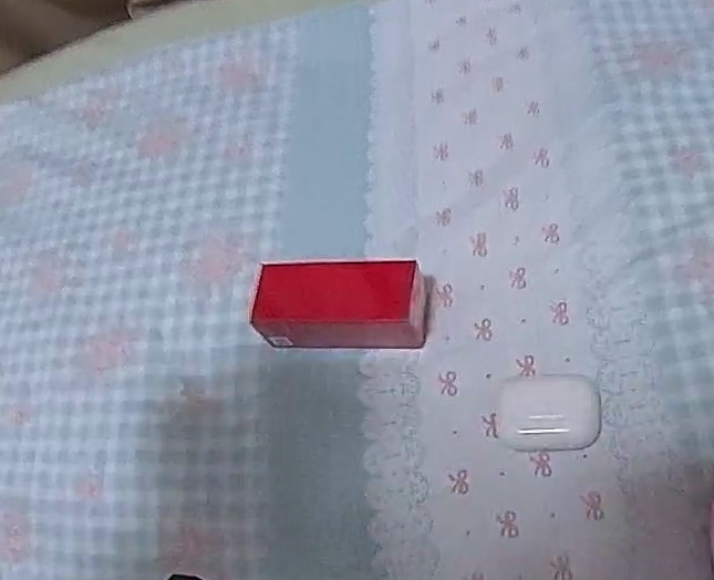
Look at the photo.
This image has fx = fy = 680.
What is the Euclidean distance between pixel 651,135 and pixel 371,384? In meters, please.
approx 0.265 m
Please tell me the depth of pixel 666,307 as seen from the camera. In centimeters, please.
Around 38.0 cm.
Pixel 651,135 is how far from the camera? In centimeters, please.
44.8 cm from the camera.
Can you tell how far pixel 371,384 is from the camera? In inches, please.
The depth is 16.3 in.
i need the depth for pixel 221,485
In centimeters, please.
Pixel 221,485 sits about 40.5 cm away.
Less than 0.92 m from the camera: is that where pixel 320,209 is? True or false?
True
